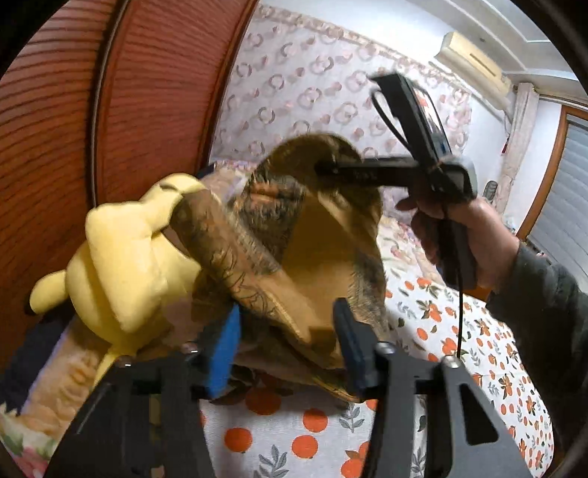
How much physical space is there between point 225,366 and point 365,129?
2.03m

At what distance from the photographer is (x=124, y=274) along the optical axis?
24.2cm

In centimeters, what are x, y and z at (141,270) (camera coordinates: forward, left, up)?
(26.8, 21.0, -4.1)

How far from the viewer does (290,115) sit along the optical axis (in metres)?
1.74

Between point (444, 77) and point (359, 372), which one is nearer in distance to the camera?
point (359, 372)

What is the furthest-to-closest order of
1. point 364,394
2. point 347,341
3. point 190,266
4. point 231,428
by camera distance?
point 190,266
point 231,428
point 347,341
point 364,394

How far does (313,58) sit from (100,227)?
195.5 centimetres

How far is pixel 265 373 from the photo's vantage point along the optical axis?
0.16 m

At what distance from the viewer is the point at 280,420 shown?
0.417ft

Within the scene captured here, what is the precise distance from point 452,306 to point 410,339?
6.21 inches

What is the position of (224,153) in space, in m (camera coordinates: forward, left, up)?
(1.933, 0.618, 0.778)

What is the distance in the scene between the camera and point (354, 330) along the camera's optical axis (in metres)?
0.09

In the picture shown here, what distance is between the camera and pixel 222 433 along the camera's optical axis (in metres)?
0.11

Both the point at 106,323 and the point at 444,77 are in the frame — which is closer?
the point at 106,323

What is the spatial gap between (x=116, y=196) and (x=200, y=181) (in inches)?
15.70

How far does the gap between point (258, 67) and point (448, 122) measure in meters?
1.72

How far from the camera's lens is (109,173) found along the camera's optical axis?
45.7 centimetres

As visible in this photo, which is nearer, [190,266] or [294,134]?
[190,266]

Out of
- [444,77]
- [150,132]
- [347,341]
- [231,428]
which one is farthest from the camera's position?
[444,77]

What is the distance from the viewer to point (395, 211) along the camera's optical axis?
2.02 meters

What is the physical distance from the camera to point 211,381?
0.200 feet

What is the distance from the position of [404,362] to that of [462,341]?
1.007ft

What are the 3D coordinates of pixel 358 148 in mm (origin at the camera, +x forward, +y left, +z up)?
(1830, -548, 773)
